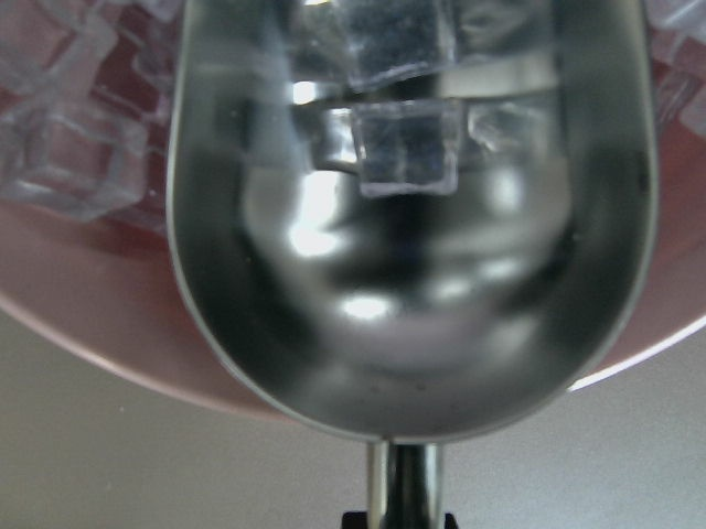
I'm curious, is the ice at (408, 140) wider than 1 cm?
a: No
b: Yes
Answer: b
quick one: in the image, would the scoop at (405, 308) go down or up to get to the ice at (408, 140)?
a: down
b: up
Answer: b
